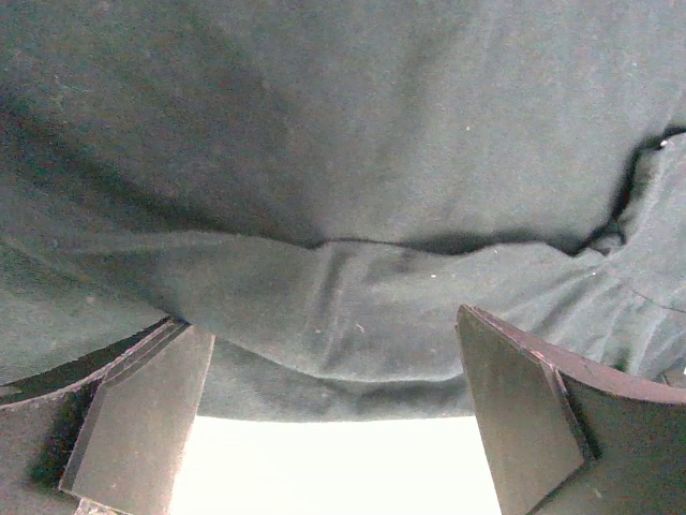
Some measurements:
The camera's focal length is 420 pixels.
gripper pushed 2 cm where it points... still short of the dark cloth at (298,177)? Yep
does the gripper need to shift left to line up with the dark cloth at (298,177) Yep
